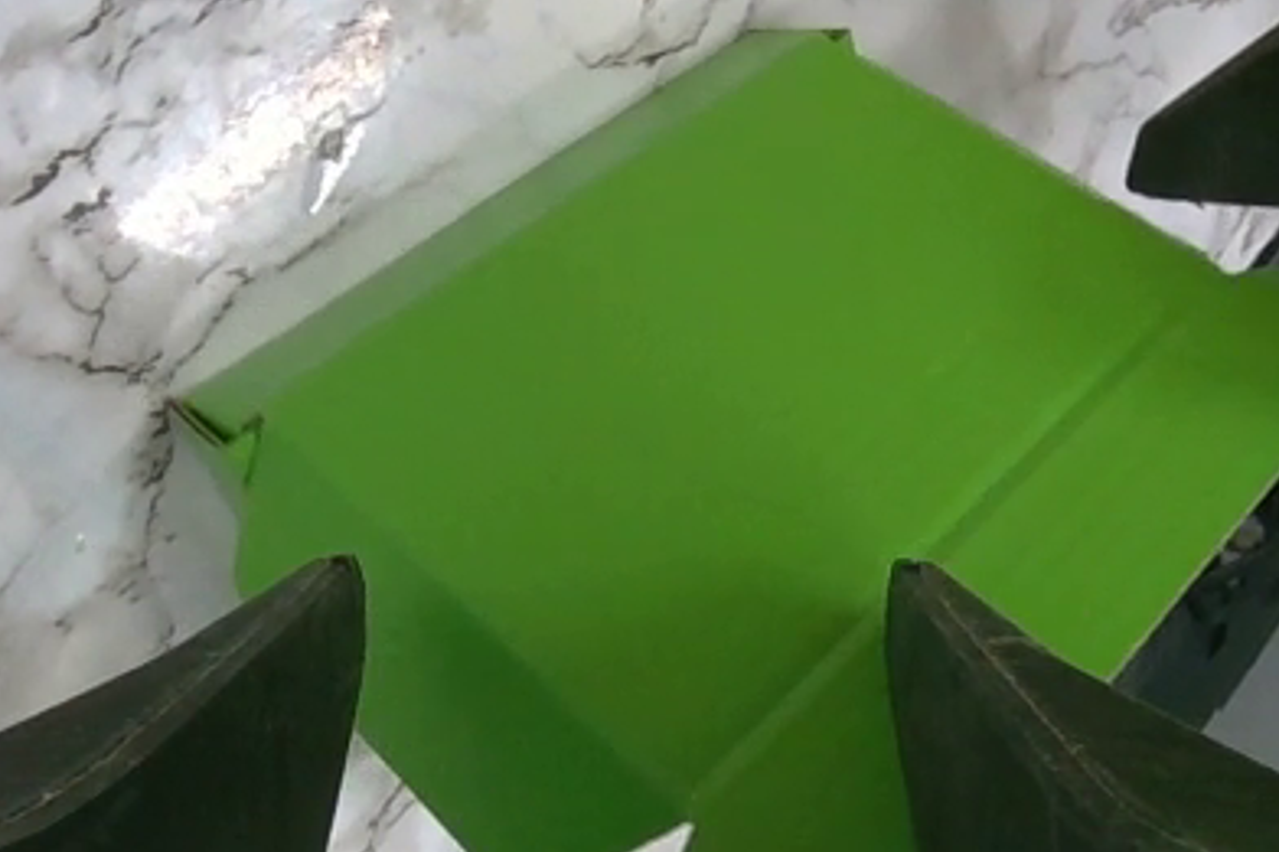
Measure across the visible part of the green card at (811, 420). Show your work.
True size ≈ 13.6 cm
Edges: (417, 791), (1067, 181)
Size in pixels = √((1067 - 417)² + (791 - 181)²) = 891 px
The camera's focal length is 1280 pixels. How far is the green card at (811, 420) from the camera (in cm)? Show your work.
Distance from the camera = focal length × true size / size in pixels = 1280 × 13.6 / 891 = 19.5 cm
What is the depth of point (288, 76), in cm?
18.9
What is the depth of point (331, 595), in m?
0.135
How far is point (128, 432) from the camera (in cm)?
18.6
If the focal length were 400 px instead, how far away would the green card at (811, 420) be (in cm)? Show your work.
Distance from the camera = focal length × true size / size in pixels = 400 × 13.6 / 891 = 6.1 cm
